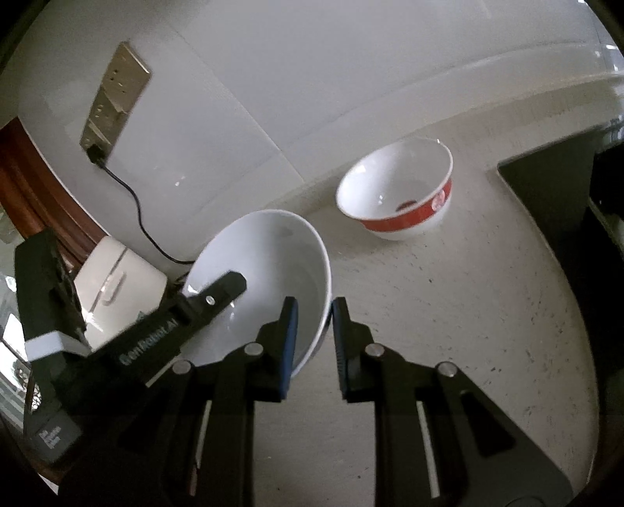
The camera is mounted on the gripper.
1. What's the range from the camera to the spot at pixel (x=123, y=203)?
The camera is 40.7 cm from the spot at pixel (x=123, y=203).
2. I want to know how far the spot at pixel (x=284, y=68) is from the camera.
Around 22.9 cm.
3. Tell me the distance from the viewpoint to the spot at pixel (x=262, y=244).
About 17.9 cm from the camera.
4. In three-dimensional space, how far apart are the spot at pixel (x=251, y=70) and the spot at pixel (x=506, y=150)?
32.6 cm
